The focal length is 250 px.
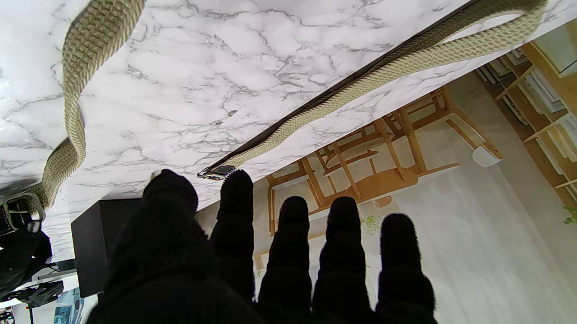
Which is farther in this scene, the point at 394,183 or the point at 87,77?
the point at 394,183

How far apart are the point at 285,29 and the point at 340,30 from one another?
53 mm

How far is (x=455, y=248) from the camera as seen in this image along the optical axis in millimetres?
532

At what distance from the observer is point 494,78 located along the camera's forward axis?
22.75 inches

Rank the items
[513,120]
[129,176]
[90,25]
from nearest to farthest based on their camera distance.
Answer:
1. [90,25]
2. [129,176]
3. [513,120]

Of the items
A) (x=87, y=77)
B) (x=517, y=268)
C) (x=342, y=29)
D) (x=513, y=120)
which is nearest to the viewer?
(x=87, y=77)

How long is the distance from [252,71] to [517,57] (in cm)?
69.1

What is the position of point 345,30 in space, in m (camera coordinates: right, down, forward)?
(0.054, -0.124, 0.215)

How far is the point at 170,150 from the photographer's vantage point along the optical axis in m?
0.324

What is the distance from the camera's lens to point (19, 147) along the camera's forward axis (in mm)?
225

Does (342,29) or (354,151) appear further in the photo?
(354,151)

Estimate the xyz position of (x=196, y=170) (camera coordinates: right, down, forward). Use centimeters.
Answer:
(-15.0, -0.3, 42.5)

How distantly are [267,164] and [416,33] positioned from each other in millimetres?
348

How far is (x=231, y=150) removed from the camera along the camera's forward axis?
1.270 ft

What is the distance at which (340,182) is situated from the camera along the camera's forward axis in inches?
26.46

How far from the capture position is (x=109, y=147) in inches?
10.78

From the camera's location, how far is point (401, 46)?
261mm

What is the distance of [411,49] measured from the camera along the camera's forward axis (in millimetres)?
264

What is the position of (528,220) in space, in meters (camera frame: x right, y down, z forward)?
(0.503, 0.099, 0.495)

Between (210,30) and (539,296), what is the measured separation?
2.310ft

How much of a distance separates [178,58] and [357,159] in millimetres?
555

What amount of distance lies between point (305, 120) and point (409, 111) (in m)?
0.430

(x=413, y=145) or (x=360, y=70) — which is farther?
(x=413, y=145)
